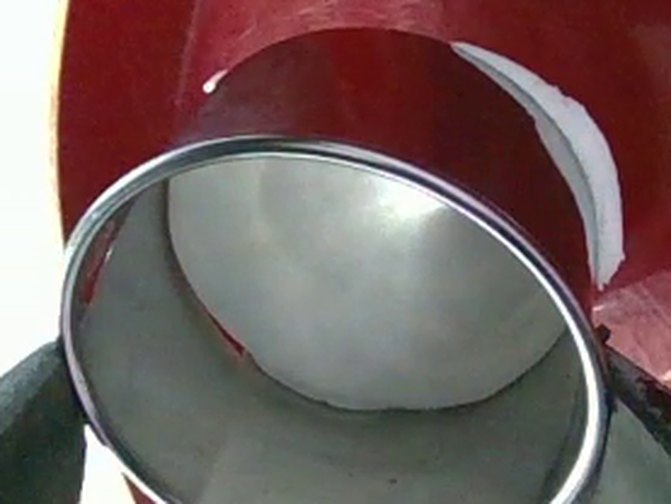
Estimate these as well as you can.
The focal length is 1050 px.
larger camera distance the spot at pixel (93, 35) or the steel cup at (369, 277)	The spot at pixel (93, 35)
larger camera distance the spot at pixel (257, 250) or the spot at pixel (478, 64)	The spot at pixel (257, 250)
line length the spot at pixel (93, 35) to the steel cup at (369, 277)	7.4 cm
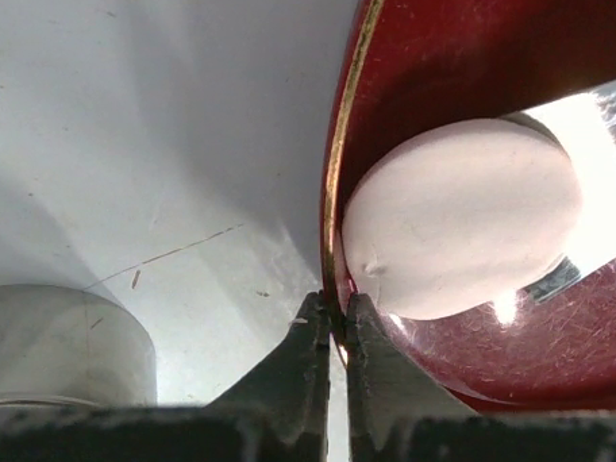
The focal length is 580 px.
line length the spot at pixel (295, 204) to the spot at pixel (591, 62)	7.9 cm
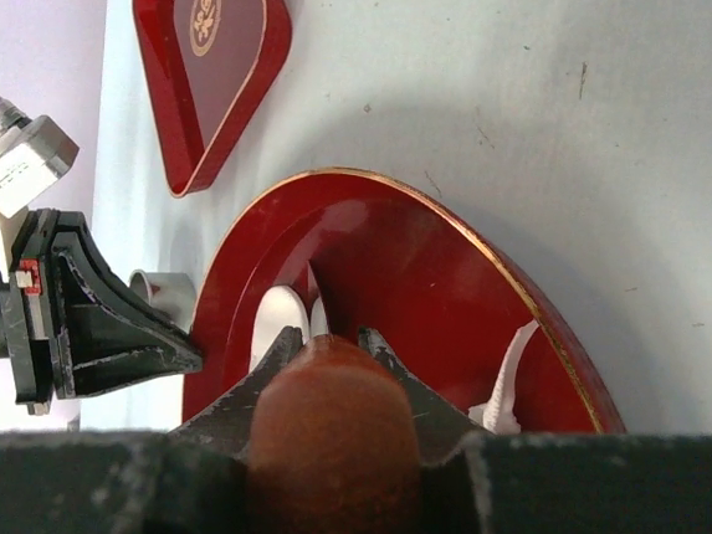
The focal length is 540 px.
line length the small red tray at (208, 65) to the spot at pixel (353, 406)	37.8 cm
